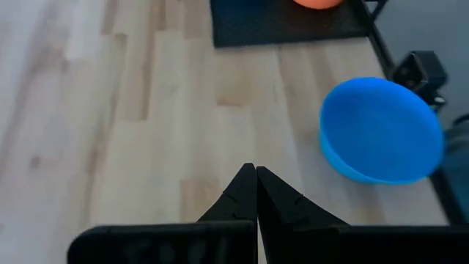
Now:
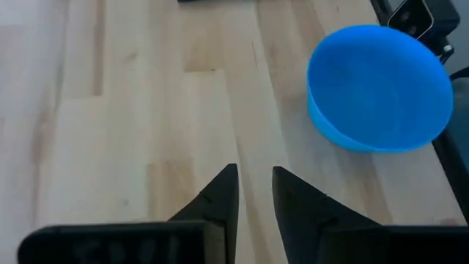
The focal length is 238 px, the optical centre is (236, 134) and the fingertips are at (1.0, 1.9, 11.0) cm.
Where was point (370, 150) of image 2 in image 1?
[372, 182]
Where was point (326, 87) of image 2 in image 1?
[336, 126]
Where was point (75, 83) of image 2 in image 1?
[126, 108]
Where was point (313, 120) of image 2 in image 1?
[324, 153]
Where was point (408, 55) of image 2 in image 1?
[406, 104]
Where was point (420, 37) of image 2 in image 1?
[416, 89]
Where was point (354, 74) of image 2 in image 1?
[360, 116]
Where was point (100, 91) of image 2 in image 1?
[146, 116]
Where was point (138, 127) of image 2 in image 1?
[175, 148]
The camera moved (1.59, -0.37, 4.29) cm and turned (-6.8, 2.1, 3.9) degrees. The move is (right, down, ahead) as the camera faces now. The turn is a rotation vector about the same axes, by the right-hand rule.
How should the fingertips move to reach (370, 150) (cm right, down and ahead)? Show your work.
In image 1: (372, 182)
Lens distortion: small
Without the rotation = (372, 182) rotated by (6.8, -2.1, -3.9) degrees = (361, 144)
Parallax in x = 361 − 370 = -9 px, too small to triangulate
Depth by eye ≈ 18.6 cm
Right of the camera = (x − centre x) × depth / focal length = (370 − 236) × 18.6 / 238 = 10.5 cm
Down from the camera = (y − centre y) × depth / focal length = (150 − 134) × 18.6 / 238 = 1.3 cm
Offset = (right, down, depth) − fingertips = (10.5, 1.3, 18.6) − (1.0, 1.9, 11.0) = (9.5, -0.6, 7.6) cm
Between the fingers? no
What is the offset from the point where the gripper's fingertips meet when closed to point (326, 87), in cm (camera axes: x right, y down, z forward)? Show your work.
In image 1: (336, 126)
Lens distortion: small
Without the rotation = (336, 126) rotated by (6.8, -2.1, -3.9) degrees = (325, 91)
Parallax in y = 91 − 87 = 4 px, too small to triangulate
Depth by eye ≈ 24.3 cm
Right of the camera = (x − centre x) × depth / focal length = (326 − 236) × 24.3 / 238 = 9.2 cm
Down from the camera = (y − centre y) × depth / focal length = (87 − 134) × 24.3 / 238 = -4.8 cm
Offset = (right, down, depth) − fingertips = (9.2, -4.8, 24.3) − (1.0, 1.9, 11.0) = (8.2, -6.7, 13.3) cm
Between the fingers? no
